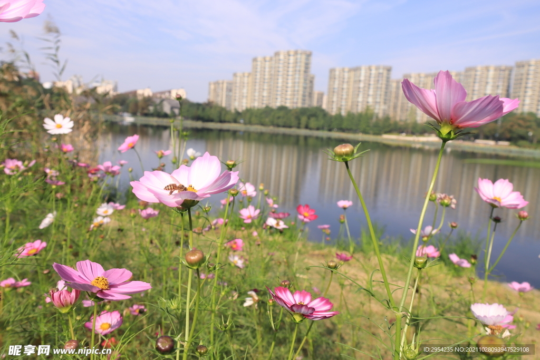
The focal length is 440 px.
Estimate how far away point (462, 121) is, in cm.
30.0
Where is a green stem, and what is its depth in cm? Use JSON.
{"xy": [373, 238], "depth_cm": 29.0}
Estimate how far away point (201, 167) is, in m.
0.39
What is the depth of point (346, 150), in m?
0.32
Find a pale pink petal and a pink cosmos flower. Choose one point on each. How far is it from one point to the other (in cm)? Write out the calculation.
Pale pink petal: at (447, 94), depth ≈ 29.7 cm
Pink cosmos flower: at (456, 104), depth ≈ 29.2 cm
Offset across the image ≈ 0.8 cm
Depth offset = 29.7 - 29.2 = 0.5 cm
Total distance = √(offset across the image² + depth offset²) = √(0.8² + 0.5²) = 0.9 cm
